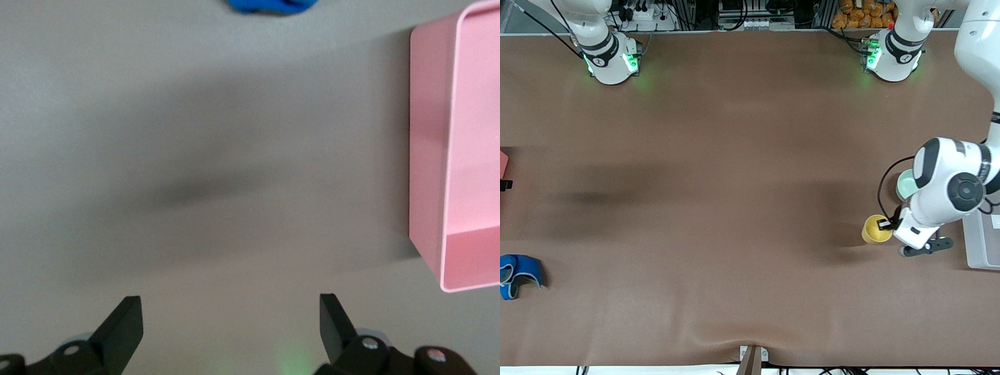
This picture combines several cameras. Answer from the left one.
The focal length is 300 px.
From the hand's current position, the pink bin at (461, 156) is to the right.
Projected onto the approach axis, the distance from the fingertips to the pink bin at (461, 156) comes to 253 mm.
